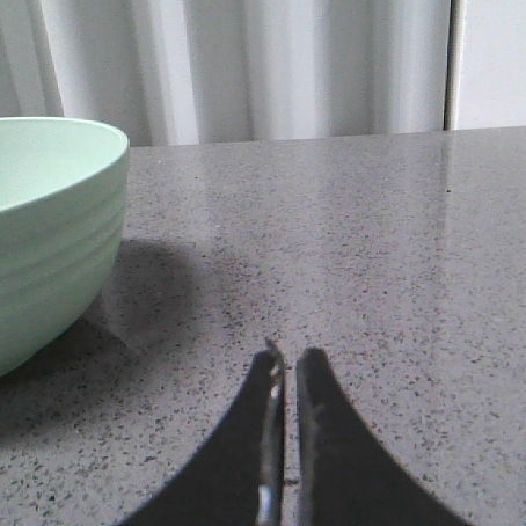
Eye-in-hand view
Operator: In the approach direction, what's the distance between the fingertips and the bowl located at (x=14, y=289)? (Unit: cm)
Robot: approx. 9.7 cm
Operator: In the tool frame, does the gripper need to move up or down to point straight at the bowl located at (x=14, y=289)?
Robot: down
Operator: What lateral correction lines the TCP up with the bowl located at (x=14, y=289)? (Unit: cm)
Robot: left 10.0 cm
